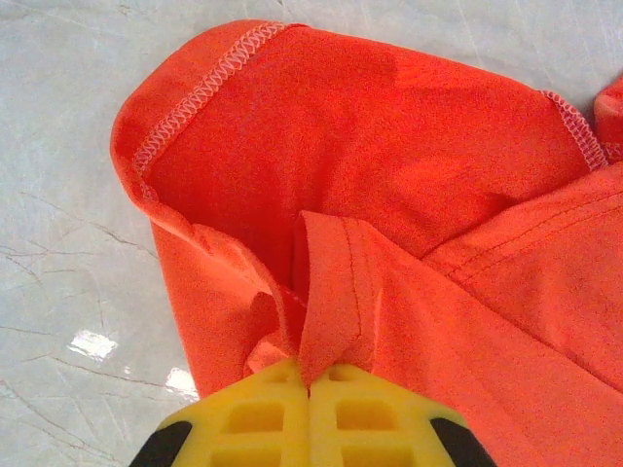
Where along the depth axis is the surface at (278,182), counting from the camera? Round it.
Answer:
15cm
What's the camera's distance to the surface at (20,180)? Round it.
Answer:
14cm
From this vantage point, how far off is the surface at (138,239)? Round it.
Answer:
14cm
